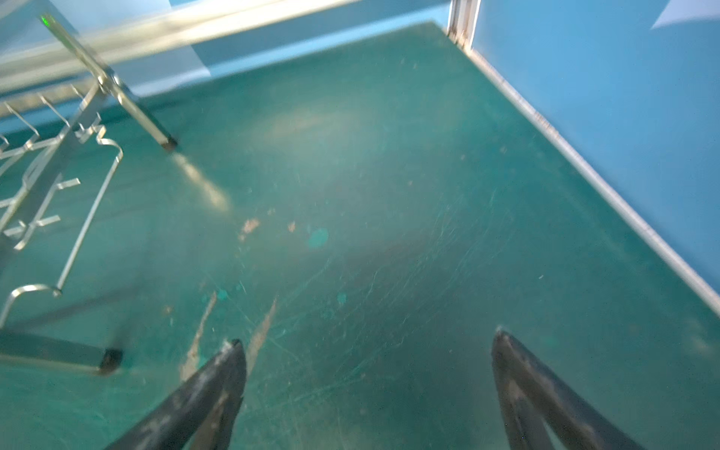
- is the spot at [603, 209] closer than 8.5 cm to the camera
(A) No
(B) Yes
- (A)
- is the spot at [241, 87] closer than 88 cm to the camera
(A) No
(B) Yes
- (B)
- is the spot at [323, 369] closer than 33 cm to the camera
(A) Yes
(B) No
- (A)
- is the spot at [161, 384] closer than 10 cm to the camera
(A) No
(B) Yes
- (A)
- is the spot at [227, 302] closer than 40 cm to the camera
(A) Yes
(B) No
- (A)
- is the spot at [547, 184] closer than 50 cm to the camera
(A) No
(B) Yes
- (B)
